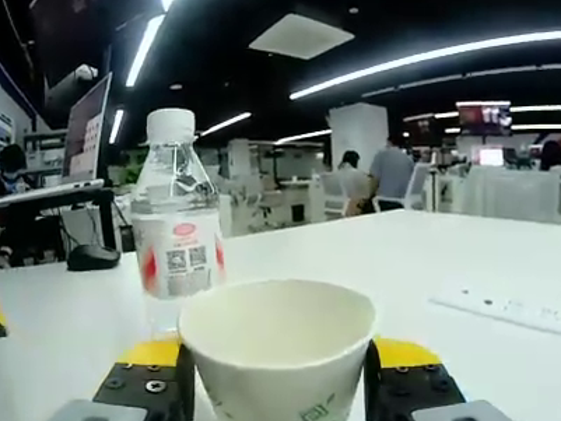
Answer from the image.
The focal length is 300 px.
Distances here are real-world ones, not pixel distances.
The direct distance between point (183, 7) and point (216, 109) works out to 2.6 meters.
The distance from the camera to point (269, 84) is 4.8 meters.
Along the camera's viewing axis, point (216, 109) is 5.1 meters out.
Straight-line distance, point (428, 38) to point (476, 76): 1.5 meters.
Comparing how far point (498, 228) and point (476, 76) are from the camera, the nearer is point (498, 228).
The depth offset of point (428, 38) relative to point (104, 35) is 2.5 meters.
